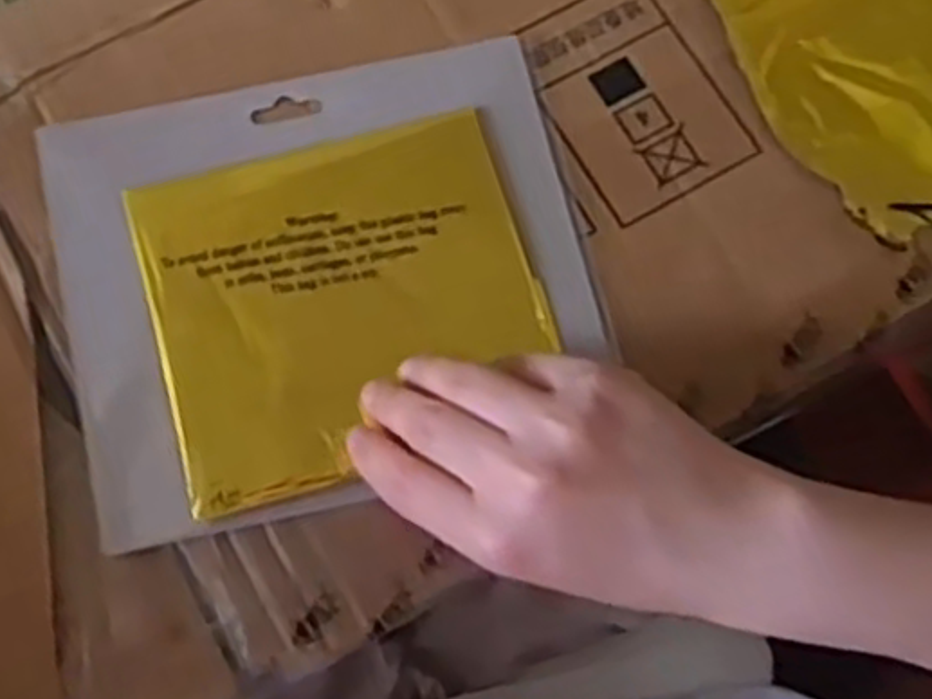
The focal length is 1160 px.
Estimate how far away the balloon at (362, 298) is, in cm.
42.7
